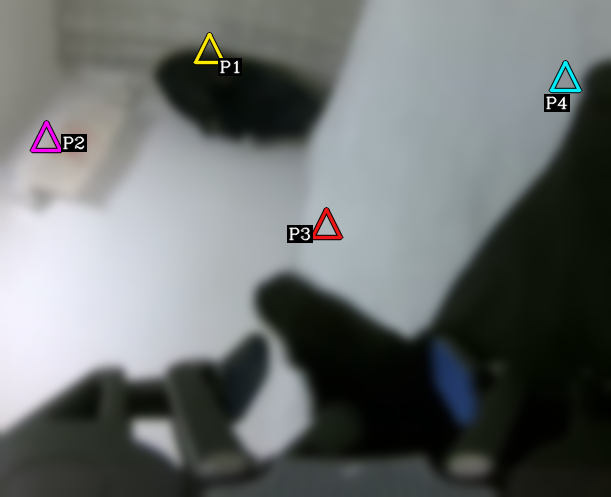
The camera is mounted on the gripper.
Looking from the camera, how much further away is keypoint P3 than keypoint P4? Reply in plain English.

Approximately 0.78 m.

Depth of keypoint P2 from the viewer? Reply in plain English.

Roughly 2.20 m from the viewpoint.

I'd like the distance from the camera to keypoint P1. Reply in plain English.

Depth: 2.44 m.

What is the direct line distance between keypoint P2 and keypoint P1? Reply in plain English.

~1.19 m

